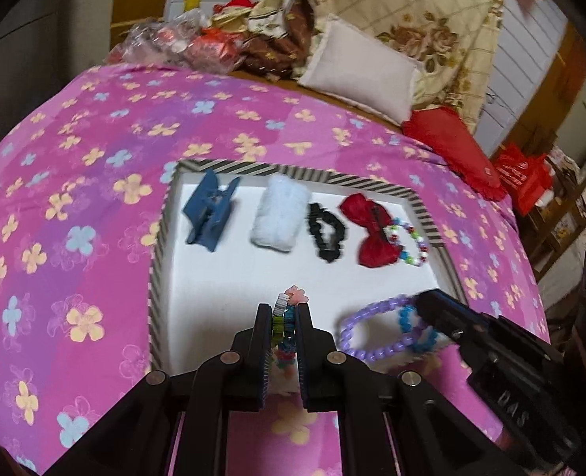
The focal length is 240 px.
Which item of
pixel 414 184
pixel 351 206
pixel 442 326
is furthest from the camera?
pixel 414 184

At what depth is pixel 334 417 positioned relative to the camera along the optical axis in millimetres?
159

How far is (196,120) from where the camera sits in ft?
1.135

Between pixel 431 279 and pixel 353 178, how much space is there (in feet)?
0.557

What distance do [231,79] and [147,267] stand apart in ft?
1.728

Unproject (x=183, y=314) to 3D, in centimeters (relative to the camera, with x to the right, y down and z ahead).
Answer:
(-8.8, 6.2, 17.5)

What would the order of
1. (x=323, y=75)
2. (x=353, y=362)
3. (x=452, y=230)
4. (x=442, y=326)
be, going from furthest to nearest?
1. (x=323, y=75)
2. (x=452, y=230)
3. (x=442, y=326)
4. (x=353, y=362)

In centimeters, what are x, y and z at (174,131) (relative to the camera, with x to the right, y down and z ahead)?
(-18.0, -16.5, 31.4)

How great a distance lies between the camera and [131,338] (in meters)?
0.150

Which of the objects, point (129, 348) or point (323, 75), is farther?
point (323, 75)

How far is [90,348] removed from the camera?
0.130m

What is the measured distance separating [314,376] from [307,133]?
1.333 feet

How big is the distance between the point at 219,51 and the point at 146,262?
0.705 metres

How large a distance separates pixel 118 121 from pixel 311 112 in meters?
0.379

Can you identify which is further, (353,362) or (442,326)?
(442,326)

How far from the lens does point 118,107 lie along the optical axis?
1.053 ft

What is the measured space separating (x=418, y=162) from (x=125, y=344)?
60.7 centimetres

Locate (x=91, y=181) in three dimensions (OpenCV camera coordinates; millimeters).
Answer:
(-250, -74, 219)

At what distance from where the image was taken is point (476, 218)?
453 millimetres

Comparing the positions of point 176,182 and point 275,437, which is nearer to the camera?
point 275,437

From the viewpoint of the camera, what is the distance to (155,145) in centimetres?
28.6

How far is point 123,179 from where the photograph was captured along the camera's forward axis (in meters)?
0.230

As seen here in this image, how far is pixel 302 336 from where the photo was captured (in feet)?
0.303
